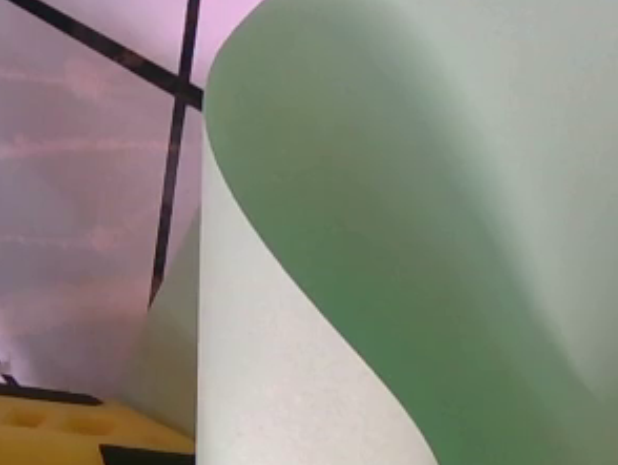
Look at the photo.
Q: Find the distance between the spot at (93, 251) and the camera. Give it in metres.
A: Roughly 0.19 metres
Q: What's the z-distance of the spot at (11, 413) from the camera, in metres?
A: Roughly 0.17 metres
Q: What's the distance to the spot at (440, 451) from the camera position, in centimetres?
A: Roughly 10 centimetres
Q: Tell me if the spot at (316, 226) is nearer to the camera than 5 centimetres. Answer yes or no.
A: No
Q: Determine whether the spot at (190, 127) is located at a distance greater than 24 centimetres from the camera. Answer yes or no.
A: No
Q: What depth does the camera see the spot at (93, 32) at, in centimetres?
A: Roughly 18 centimetres
